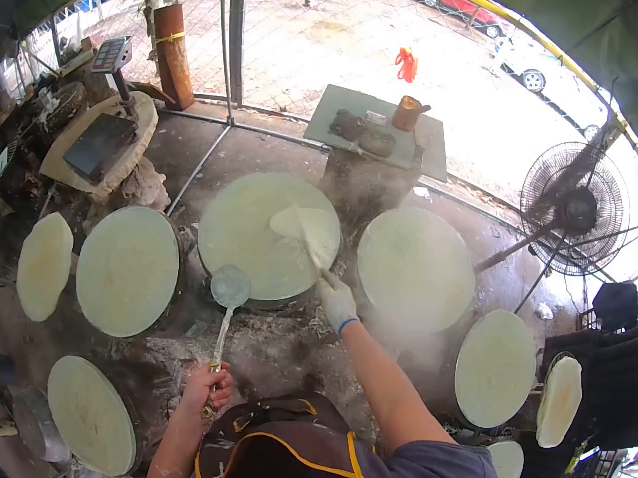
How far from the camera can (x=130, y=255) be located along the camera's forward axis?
59.5cm

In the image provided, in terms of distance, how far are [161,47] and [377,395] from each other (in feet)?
9.62

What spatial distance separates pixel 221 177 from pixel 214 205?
1.24m

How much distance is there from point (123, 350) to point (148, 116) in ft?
3.51

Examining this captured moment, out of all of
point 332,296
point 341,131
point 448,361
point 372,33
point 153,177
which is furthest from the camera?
point 372,33

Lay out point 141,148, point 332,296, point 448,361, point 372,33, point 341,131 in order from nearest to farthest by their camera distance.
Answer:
point 332,296
point 448,361
point 341,131
point 141,148
point 372,33

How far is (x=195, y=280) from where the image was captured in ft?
2.65

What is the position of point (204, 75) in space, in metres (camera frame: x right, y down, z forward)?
(-1.333, -1.878, 2.396)

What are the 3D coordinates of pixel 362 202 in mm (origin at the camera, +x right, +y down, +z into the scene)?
(160, -136, 960)

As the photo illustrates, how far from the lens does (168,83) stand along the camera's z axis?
1.99m

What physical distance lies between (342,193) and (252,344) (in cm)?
92.1

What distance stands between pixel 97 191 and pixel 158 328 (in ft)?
2.22

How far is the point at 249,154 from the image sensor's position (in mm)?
1869

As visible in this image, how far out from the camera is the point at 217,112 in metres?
2.10

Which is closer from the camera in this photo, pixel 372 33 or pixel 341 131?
pixel 341 131

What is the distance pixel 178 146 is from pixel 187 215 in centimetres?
72.0

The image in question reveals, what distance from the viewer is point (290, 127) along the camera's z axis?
80.65 inches

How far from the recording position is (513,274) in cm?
178.0

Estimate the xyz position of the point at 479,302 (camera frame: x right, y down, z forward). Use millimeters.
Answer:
(1137, 451, 1581)

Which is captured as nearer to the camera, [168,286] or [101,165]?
[168,286]

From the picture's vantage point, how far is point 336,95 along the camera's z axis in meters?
0.86

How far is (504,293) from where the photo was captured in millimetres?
1669

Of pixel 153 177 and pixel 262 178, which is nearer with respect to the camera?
pixel 262 178
